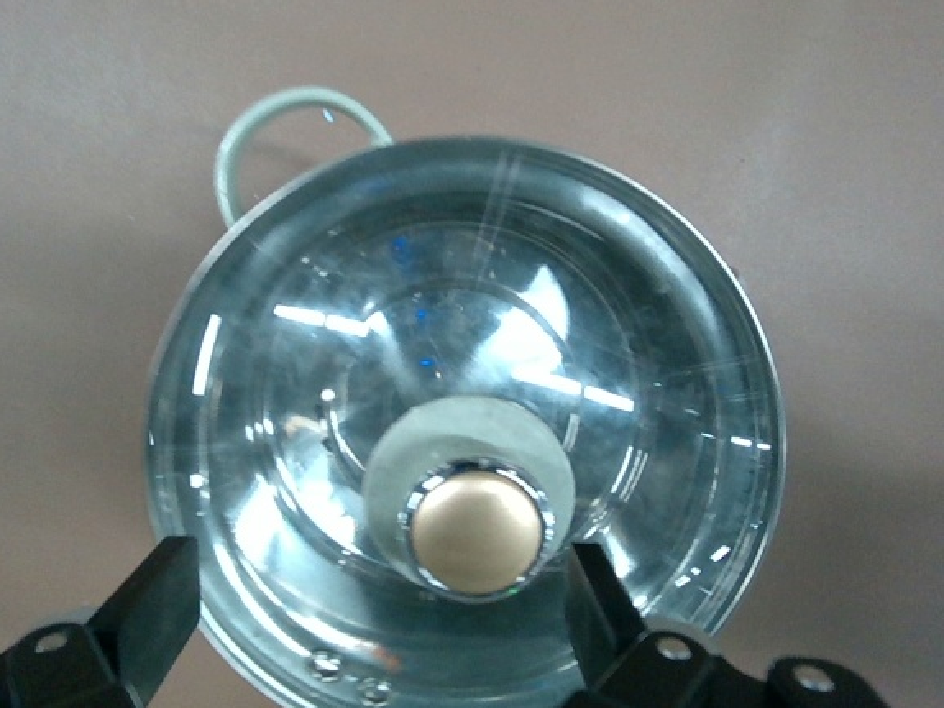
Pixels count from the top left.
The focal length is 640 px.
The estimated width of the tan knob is 4 cm.
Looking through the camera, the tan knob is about 18 cm away.
